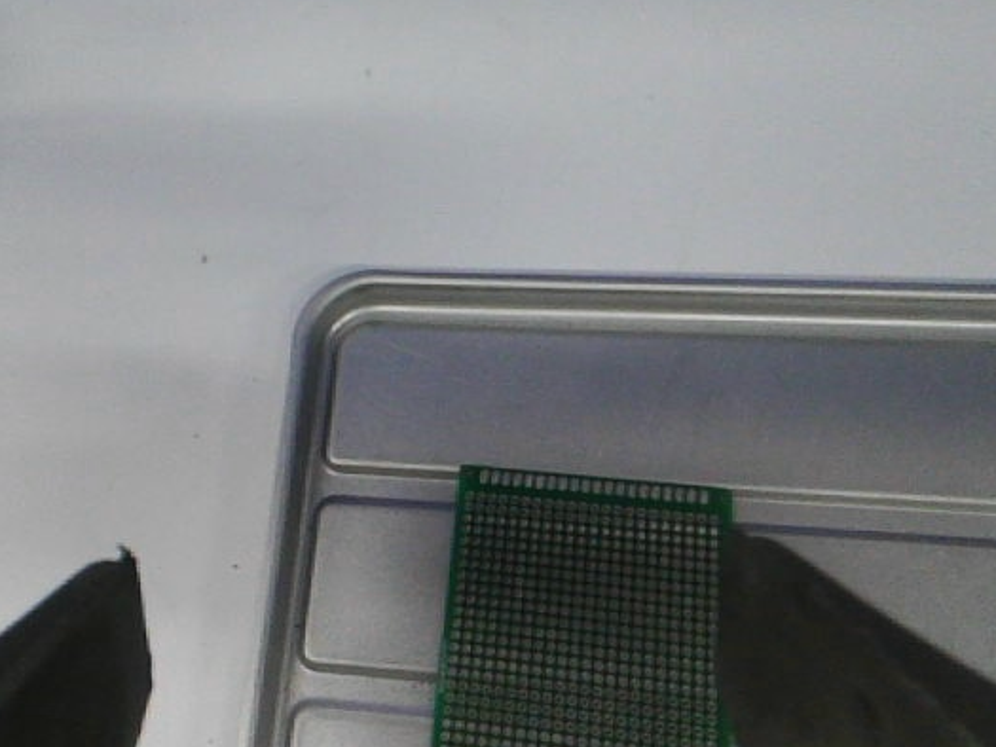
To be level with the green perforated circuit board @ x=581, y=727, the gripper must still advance 6.0 centimetres.
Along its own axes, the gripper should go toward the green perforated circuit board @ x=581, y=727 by 3.2 centimetres right and 7.0 centimetres down.
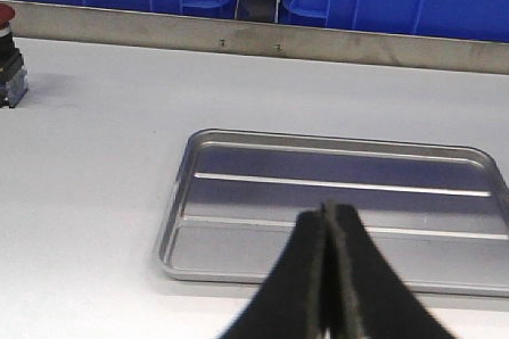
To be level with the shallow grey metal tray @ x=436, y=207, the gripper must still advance 24.7 centimetres.
